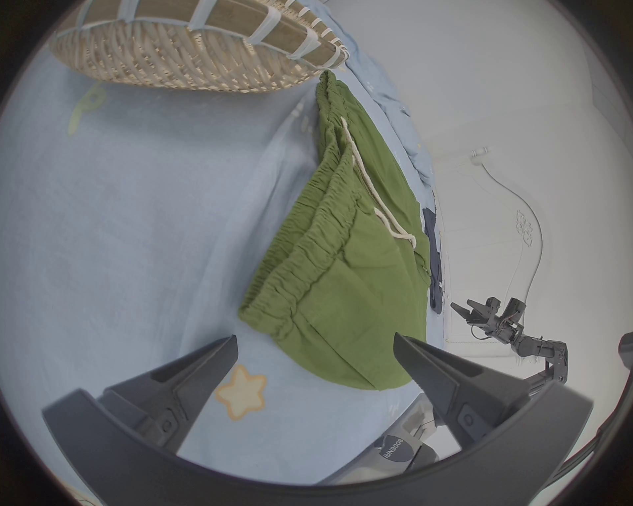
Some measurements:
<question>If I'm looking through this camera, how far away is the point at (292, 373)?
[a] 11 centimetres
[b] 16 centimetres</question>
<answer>a</answer>
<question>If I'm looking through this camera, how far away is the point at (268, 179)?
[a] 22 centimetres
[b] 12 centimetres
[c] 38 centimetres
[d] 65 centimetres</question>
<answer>b</answer>
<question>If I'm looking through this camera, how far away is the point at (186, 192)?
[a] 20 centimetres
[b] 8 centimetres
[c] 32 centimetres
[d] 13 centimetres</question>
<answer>b</answer>
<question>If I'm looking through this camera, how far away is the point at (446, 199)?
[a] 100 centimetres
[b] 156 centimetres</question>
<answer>a</answer>
